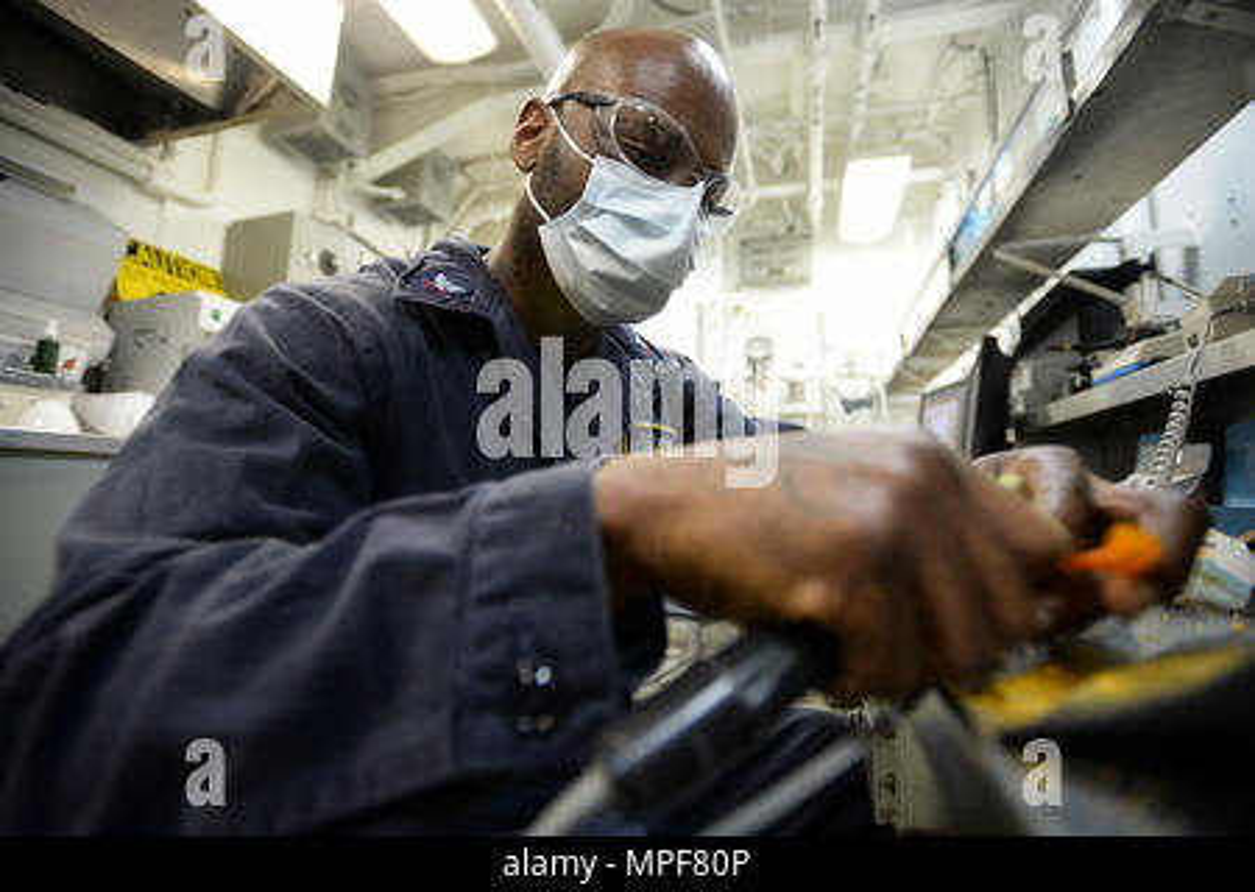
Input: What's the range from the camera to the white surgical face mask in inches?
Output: 19.5 inches.
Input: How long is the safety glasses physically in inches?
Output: 6.2 inches.
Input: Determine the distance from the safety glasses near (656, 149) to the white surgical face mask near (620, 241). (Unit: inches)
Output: 3.2 inches.
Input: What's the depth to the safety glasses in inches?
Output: 20.4 inches.
